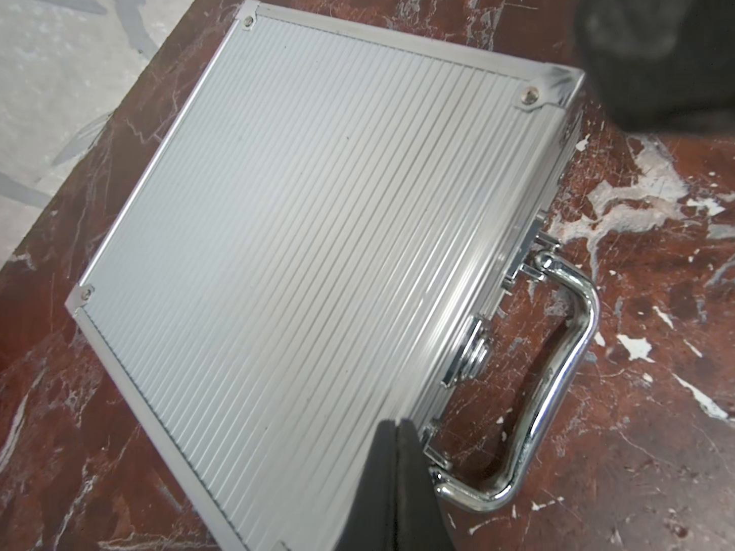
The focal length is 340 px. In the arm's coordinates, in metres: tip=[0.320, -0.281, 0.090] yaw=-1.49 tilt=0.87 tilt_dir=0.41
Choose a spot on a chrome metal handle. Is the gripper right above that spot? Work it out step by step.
Chrome metal handle: at (493, 495)
Going straight down, the gripper lands at: (454, 412)
Error right in the picture ≈ 0.015 m
Error up in the picture ≈ -0.030 m
Picture right, in the arm's axes = (cos(yaw), sin(yaw)) = (cos(-1.49), sin(-1.49)) = (0.081, -0.997)
Picture up, in the arm's axes = (-sin(yaw), cos(yaw)) = (0.997, 0.081)
Move = error right · picture right + error up · picture up = 0.015 · (0.081, -0.997) + (-0.030) · (0.997, 0.081) = (-0.029, -0.017) m
Target = tip + move = (0.320, -0.281) + (-0.029, -0.017) = (0.291, -0.298) m
Length of the move = √((-0.029)² + (-0.017)²) = 0.034 m
Lined up (within 0.02 m)? 0.034 ≥ 0.02, so no
